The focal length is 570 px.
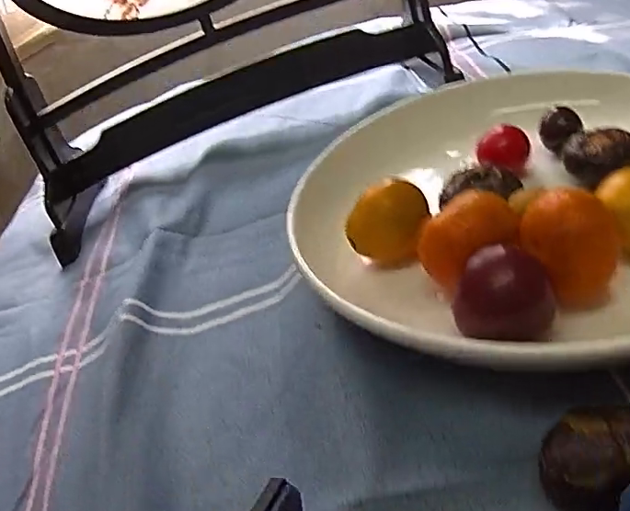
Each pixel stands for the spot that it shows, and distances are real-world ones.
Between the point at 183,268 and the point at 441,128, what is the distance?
18.1cm

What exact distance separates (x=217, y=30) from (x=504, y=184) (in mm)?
292

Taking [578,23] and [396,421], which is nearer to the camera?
[396,421]

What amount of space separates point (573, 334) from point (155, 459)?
0.582ft

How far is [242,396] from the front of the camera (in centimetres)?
24.0

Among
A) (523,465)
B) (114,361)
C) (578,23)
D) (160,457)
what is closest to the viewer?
(523,465)

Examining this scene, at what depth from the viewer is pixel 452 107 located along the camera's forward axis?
0.351m

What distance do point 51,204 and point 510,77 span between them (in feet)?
1.202

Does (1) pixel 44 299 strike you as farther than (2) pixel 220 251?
Yes

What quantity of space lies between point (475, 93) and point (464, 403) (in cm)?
23.2

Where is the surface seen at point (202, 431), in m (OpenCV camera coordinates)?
(-0.050, 0.072, 0.232)

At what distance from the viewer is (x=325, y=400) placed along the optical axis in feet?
0.717

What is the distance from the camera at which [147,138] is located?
0.473 metres

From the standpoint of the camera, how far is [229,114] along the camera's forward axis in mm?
469

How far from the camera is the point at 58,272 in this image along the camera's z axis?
1.374ft

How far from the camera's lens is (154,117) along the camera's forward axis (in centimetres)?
46.9

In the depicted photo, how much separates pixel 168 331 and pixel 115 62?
0.990 metres

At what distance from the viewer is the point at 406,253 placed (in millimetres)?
256

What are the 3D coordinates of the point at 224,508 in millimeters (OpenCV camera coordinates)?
(-37, 92, 195)

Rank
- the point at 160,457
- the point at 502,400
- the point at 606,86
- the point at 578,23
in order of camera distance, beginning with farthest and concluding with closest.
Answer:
the point at 578,23, the point at 606,86, the point at 160,457, the point at 502,400

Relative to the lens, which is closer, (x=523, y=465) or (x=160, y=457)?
(x=523, y=465)

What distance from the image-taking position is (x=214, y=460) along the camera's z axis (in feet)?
0.710

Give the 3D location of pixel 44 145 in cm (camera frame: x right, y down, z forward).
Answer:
(-24.2, -10.2, 45.4)
